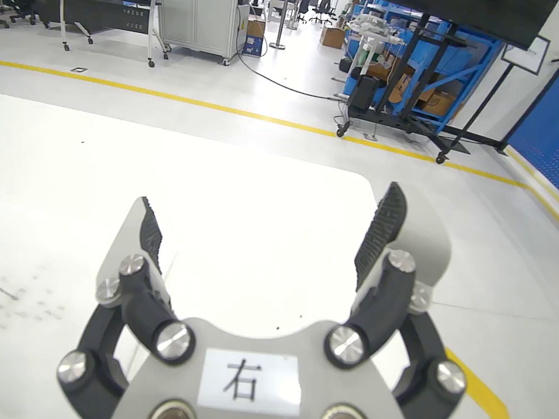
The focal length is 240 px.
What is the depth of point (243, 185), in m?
0.421
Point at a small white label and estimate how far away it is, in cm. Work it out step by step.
Position in the image: (238, 381)
Opposite edges: (201, 377), (300, 386)
Size in the image = sqrt((300 - 201)^2 + (386 - 377)^2) = 99 px
Real size: about 2.2 cm
Distance = focal length * real size / size in the image = 240 * 2.2 / 99 = 5.3 cm
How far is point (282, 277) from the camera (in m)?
0.308
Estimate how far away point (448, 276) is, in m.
1.116
